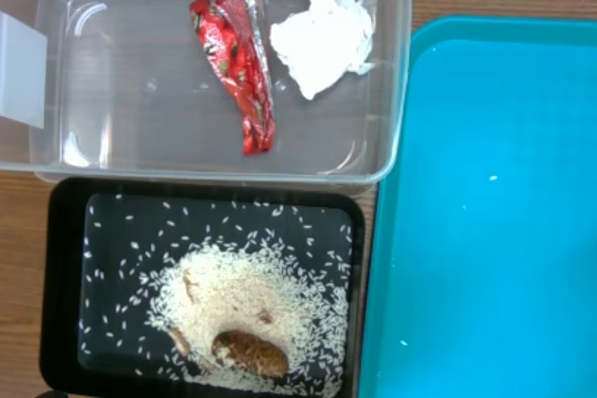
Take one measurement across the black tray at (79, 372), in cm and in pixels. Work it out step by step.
Physical size ~ 26.8 cm
Opposite edges: (44, 291), (357, 311)
Size in pixels = sqrt((357 - 44)**2 + (311 - 291)**2) = 314 px
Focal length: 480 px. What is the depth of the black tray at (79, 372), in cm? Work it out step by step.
Depth = focal length * physical size / size in pixels = 480 * 26.8 / 314 = 41.0 cm
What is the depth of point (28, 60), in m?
0.39
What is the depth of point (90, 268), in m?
0.44
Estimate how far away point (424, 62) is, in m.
0.40
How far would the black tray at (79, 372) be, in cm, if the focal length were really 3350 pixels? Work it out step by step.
Depth = focal length * physical size / size in pixels = 3350 * 26.8 / 314 = 285.9 cm
